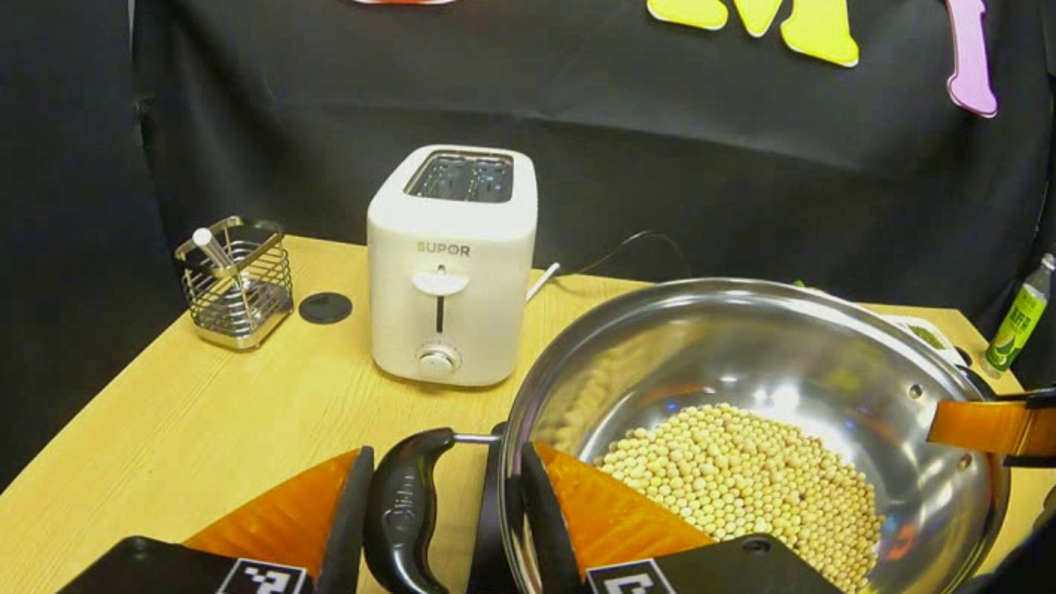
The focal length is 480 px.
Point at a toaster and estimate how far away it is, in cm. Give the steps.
Pixel: (453, 264)
Endpoints: (369, 258), (530, 273)
Size in the image = sqrt((530 - 369)^2 + (273 - 258)^2) = 162 px
Physical size ≈ 11.5 cm
Distance from the camera = focal length * physical size / size in the image = 480 * 11.5 / 162 = 34.1 cm
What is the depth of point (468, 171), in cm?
41.6
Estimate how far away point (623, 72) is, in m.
0.544
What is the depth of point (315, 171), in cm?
63.5
